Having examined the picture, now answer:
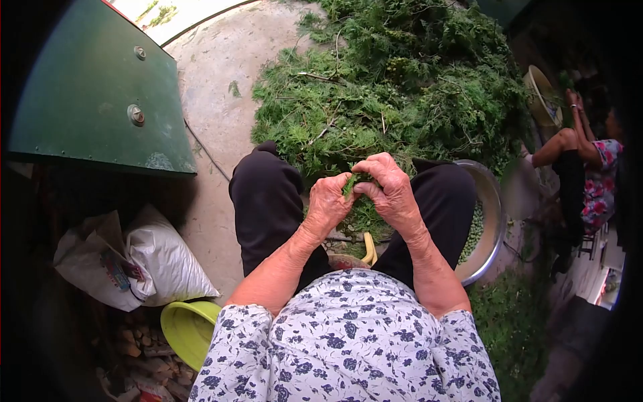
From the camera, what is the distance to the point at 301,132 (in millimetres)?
618

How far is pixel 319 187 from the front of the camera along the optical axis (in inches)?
12.54

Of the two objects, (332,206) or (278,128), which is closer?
(332,206)

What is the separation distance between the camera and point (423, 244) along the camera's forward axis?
10.77 inches

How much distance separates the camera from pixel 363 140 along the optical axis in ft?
2.07

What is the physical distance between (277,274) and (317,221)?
10.3 centimetres

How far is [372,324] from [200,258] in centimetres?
84.8

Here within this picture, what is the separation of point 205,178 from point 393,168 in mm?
787

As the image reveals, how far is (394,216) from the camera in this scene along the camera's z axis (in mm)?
274

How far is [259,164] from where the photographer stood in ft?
1.04

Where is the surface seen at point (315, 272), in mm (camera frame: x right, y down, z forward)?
(-4, 132, 361)

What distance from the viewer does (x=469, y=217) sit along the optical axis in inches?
11.93

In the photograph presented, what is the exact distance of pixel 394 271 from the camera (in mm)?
366

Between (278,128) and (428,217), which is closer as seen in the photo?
(428,217)

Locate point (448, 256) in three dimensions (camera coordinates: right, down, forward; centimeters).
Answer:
(22.8, 9.8, 29.5)

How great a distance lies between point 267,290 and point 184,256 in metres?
0.63

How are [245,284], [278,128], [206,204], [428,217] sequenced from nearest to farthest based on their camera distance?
[245,284] < [428,217] < [278,128] < [206,204]

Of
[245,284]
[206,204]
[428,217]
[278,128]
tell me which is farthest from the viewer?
[206,204]

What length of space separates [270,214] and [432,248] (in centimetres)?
26.1

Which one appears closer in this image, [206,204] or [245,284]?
[245,284]

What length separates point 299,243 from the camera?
307mm

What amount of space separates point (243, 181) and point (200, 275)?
0.68 meters

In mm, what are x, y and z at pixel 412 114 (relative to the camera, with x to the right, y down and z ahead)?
(369, -331, 686)
